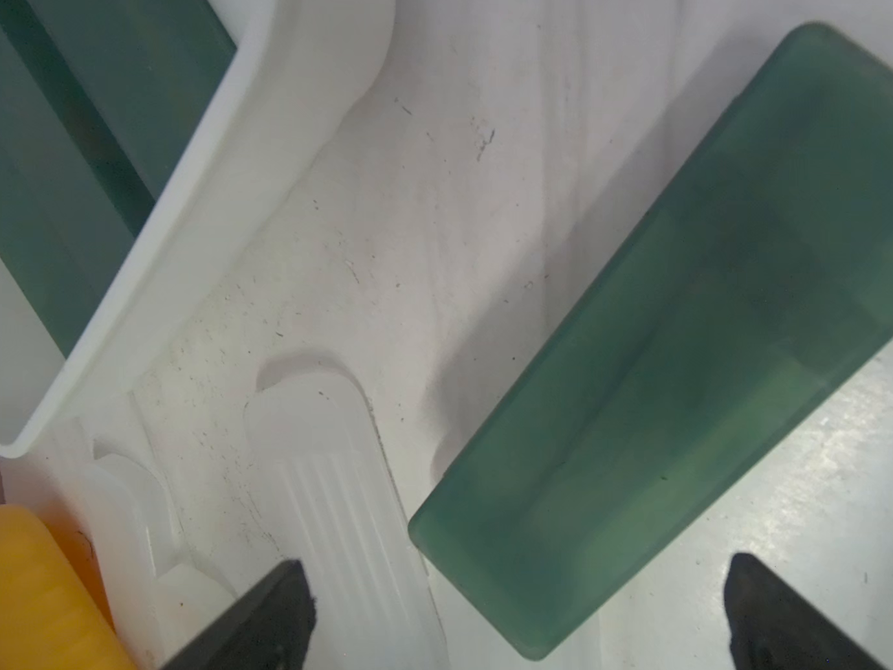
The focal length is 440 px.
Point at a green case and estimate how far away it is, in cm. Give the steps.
Location: (840, 196)
Edge pixels: (618, 251), (791, 428)
Apparent size = sqrt((791 - 618)**2 + (428 - 251)**2) = 248 px
Actual size ~ 6.8 cm
Distance = focal length * actual size / apparent size = 440 * 6.8 / 248 = 12.1 cm
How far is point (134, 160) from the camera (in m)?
0.208
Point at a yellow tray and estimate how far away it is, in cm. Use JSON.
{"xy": [12, 619], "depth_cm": 34.9}
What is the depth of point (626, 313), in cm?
13.3
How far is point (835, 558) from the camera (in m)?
0.159
